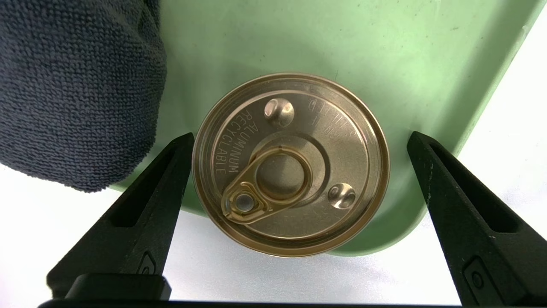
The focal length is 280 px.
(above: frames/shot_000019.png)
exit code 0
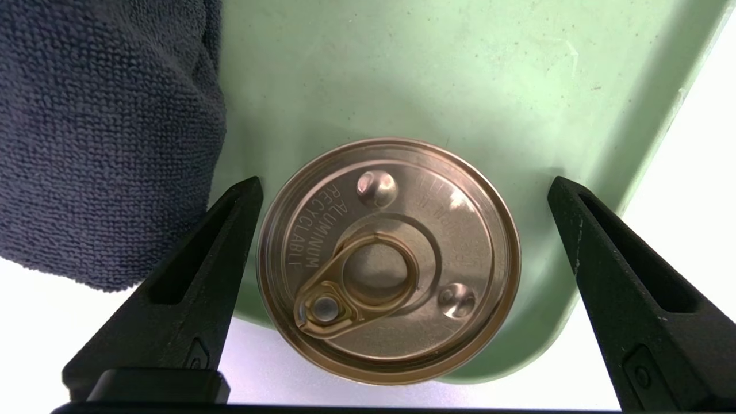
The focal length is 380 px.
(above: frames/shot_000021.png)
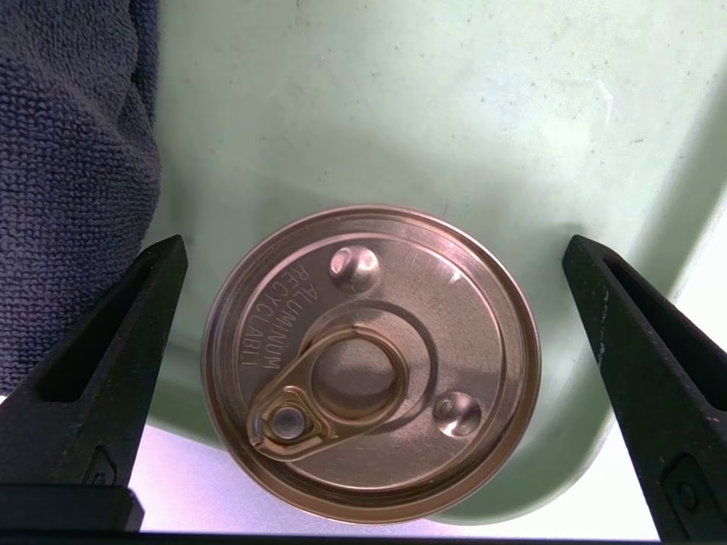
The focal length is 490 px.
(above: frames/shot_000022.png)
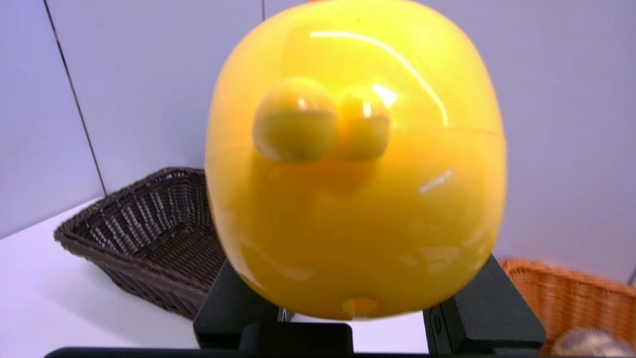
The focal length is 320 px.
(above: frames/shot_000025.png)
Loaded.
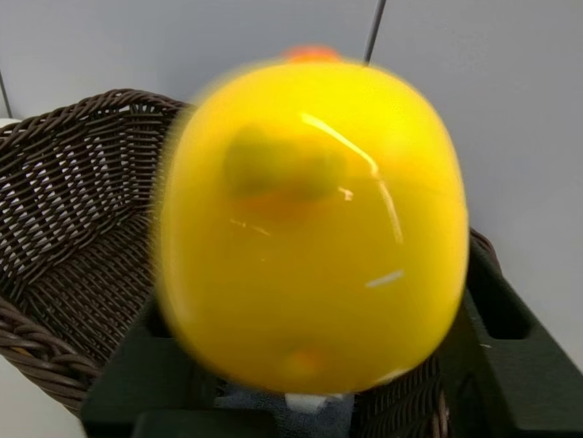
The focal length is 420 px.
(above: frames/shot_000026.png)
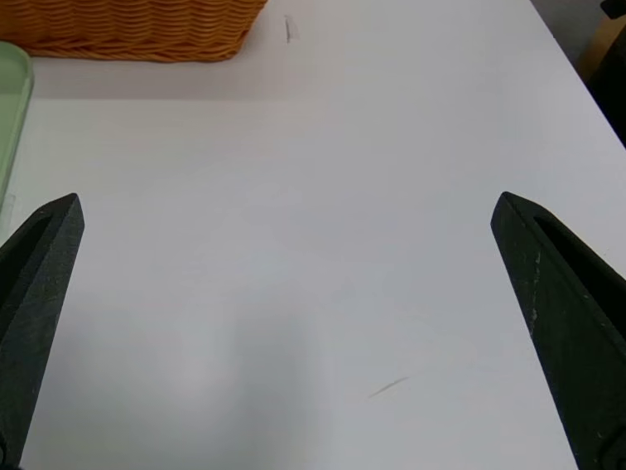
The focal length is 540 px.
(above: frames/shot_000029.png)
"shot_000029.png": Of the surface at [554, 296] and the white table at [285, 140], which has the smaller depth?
the surface at [554, 296]

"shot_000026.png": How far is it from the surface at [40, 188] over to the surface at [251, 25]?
18.1cm

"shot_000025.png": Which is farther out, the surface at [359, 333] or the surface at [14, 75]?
the surface at [14, 75]

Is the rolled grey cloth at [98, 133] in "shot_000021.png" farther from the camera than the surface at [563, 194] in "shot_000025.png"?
no

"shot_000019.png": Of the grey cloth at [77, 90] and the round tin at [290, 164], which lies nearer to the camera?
the grey cloth

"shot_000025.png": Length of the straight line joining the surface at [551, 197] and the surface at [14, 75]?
73.4cm

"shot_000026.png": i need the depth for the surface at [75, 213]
31.2cm

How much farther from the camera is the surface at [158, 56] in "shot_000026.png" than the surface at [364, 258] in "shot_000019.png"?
18.8cm

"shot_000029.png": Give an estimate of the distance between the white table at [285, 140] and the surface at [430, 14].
20.4cm

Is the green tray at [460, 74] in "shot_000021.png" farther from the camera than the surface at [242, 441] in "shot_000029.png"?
no

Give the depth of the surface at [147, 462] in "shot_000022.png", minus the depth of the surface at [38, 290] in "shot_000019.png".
-2.8cm

